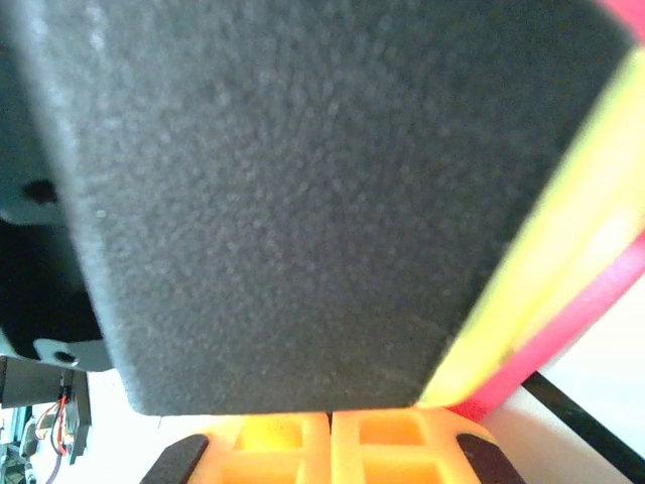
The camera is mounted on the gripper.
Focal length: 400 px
Between the spot at pixel (527, 363) and the spot at pixel (153, 428), the nearer to the camera turns out to be the spot at pixel (527, 363).
A straight line from the spot at pixel (153, 428) to the spot at pixel (172, 458) would be 0.204 m long.
In camera coordinates, the spot at pixel (523, 454) has a depth of 0.069 m.
